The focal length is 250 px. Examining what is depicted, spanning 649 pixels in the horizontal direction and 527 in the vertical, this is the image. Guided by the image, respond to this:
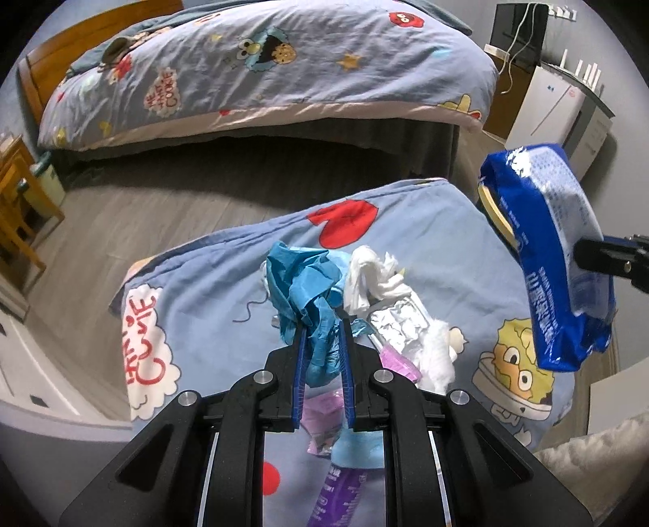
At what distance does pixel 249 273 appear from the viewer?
25.9 centimetres

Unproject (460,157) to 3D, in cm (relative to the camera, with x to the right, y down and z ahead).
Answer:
(57.2, -46.5, 86.5)

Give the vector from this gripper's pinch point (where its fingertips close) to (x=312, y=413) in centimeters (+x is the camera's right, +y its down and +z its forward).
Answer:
(-0.9, 8.2, 4.6)

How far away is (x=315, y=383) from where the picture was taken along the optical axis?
12.0cm

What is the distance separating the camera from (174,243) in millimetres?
568

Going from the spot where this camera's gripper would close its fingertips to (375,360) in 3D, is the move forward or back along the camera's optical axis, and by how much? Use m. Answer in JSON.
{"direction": "back", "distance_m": 0.043}

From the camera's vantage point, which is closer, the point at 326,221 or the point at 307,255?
the point at 307,255

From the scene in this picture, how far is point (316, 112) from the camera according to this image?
439 mm

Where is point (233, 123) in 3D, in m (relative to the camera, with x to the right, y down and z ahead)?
(-0.221, -0.351, 0.503)

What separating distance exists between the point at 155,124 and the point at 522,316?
37.35 inches

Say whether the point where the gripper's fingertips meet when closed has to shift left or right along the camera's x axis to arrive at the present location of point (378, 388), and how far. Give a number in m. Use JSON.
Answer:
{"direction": "right", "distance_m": 0.018}

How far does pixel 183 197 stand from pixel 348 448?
0.765 m

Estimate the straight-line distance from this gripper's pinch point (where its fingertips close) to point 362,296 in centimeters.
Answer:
9.4

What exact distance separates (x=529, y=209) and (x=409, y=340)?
0.166 m

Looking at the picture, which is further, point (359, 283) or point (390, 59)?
point (390, 59)

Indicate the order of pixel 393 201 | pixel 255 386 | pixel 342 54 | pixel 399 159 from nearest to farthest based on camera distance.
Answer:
1. pixel 255 386
2. pixel 393 201
3. pixel 342 54
4. pixel 399 159

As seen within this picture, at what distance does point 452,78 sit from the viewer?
0.295 metres

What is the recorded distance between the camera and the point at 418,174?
0.572 metres

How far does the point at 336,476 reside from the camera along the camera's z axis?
0.144 m

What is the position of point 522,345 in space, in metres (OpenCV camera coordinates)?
(0.242, 0.095, 0.224)

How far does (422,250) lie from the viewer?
0.291 m

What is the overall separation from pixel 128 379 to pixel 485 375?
0.384 metres

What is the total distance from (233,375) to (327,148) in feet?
2.562

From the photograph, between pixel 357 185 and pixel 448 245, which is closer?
pixel 448 245

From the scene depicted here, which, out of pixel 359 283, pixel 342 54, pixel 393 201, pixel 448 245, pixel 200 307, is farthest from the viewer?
pixel 342 54

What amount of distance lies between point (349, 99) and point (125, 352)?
1.764ft

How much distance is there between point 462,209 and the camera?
328 mm
